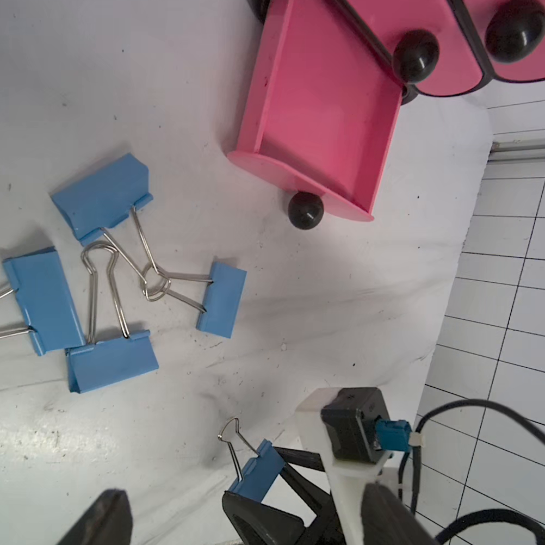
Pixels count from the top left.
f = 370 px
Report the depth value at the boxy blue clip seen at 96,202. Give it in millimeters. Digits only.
198

